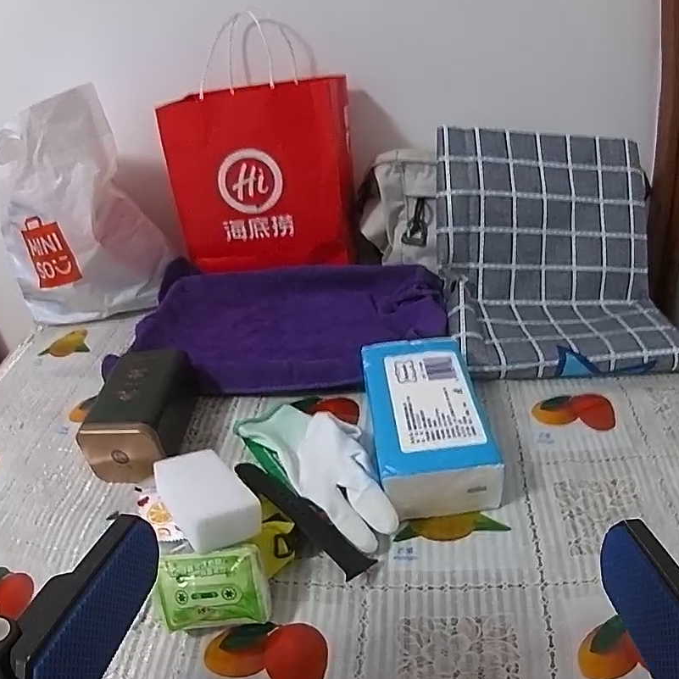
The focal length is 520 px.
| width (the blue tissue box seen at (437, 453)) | 8.8 centimetres. |
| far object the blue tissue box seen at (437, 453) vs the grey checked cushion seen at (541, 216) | The grey checked cushion. |
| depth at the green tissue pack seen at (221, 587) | 30.4 centimetres. |
